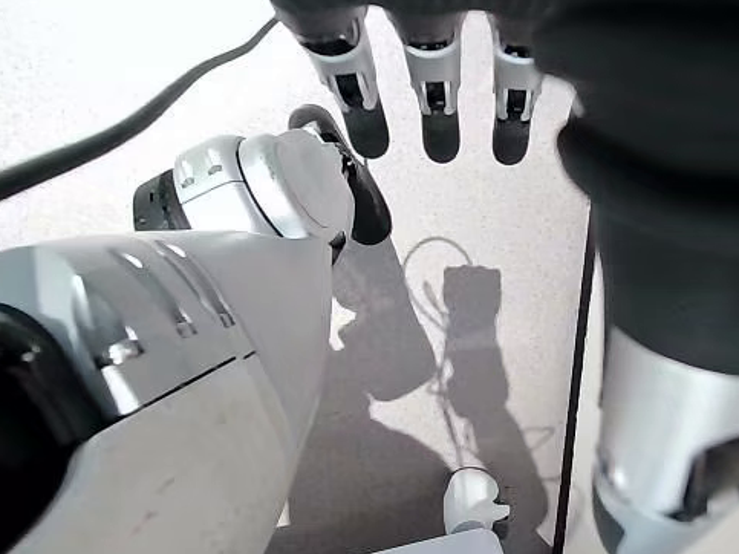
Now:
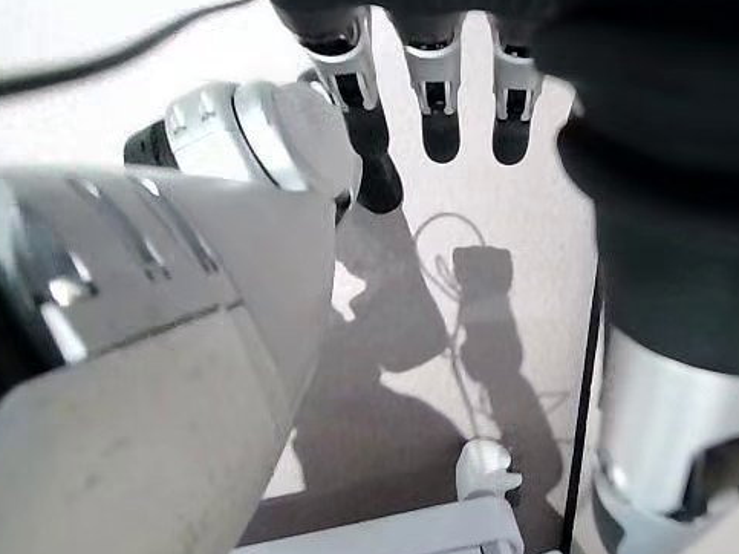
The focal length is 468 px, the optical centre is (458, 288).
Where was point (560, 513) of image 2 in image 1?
[549, 543]
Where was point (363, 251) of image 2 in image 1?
[353, 282]
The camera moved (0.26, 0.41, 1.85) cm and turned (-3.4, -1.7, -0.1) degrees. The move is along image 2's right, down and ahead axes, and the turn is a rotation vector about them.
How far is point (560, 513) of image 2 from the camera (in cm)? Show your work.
In image 1: (549, 543)
Lens distortion: small
Without the rotation = (549, 543) rotated by (3.4, 1.7, 0.1) degrees = (560, 510)
Shift in y = 510 - 513 = -3 px, too small to triangulate
Depth ≈ 86.6 cm
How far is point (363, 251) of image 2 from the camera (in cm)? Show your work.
In image 1: (353, 282)
Lens distortion: small
Without the rotation = (353, 282) rotated by (3.4, 1.7, 0.1) degrees = (367, 254)
Shift in x = 367 - 363 = 4 px, too small to triangulate
Depth ≈ 68.7 cm
